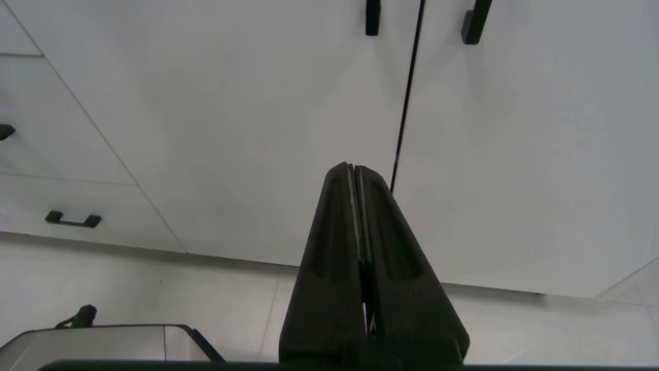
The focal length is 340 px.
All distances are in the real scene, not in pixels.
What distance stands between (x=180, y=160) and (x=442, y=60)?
1.083 feet

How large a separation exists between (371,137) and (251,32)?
0.153 meters

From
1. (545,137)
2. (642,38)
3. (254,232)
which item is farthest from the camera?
(254,232)

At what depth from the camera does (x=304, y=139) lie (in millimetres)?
365

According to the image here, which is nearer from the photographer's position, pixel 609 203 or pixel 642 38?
pixel 642 38

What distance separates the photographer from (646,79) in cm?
26.2

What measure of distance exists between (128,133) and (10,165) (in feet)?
0.864

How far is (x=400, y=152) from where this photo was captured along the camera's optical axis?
362 mm

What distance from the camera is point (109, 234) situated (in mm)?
655

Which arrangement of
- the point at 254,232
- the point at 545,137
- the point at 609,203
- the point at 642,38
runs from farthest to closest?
the point at 254,232
the point at 609,203
the point at 545,137
the point at 642,38

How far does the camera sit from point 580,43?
9.71 inches

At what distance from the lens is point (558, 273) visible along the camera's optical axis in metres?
0.521

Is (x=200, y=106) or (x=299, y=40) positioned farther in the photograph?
(x=200, y=106)

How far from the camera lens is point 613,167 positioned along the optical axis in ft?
1.111

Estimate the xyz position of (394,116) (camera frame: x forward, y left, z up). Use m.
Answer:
(0.324, -0.064, 0.065)

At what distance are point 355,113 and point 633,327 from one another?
73.3cm

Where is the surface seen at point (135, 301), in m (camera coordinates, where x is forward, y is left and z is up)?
(0.708, 0.417, -0.253)

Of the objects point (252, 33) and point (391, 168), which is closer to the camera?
point (252, 33)

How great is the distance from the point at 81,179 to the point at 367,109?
17.99 inches

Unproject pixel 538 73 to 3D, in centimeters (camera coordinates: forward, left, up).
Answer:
(27.0, -17.1, 9.1)

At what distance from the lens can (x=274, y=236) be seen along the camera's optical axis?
55.8 centimetres

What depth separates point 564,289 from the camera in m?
0.555

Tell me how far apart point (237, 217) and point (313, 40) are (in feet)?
1.095
